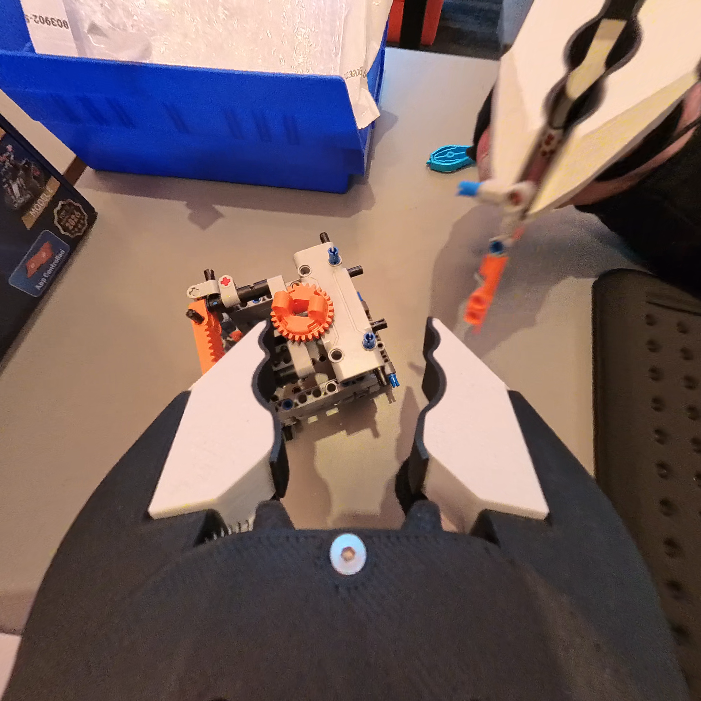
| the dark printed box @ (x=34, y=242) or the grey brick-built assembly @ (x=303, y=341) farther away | the dark printed box |
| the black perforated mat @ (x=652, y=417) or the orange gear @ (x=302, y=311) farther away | the black perforated mat |
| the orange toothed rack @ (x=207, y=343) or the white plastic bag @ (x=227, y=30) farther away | the white plastic bag |
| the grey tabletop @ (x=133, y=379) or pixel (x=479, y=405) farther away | the grey tabletop @ (x=133, y=379) |
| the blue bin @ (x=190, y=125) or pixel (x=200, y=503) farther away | the blue bin @ (x=190, y=125) |
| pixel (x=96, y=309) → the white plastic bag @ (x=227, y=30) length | 236 mm |
